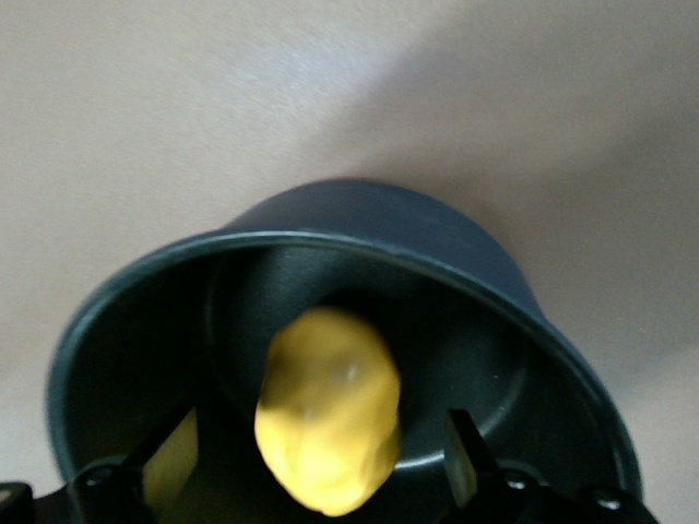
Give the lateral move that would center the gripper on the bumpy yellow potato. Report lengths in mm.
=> Right by 2 mm.
